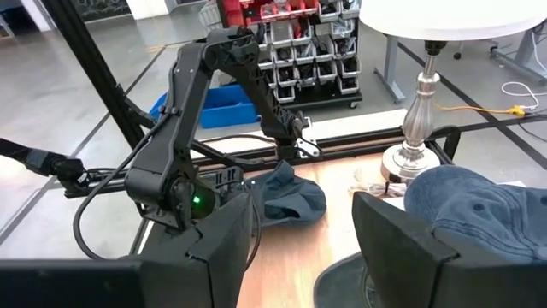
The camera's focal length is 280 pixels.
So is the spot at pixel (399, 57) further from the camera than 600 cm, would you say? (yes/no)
no
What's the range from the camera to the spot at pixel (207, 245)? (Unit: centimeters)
The spot at pixel (207, 245) sits about 6.3 cm away.
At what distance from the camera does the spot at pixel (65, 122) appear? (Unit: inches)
Close to 115.7 in.
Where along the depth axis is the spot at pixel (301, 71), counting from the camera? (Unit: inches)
I'd estimate 91.1 in.
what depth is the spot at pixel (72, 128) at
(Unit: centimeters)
Its depth is about 279.8 cm.
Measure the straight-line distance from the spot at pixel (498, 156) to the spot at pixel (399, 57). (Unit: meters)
That's roughly 1.736 m.
